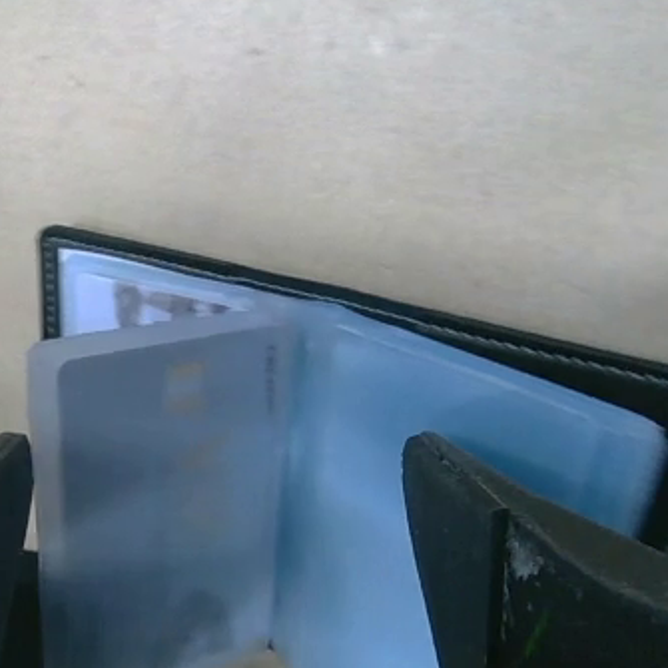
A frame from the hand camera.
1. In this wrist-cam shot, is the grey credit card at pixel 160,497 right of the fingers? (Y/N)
N
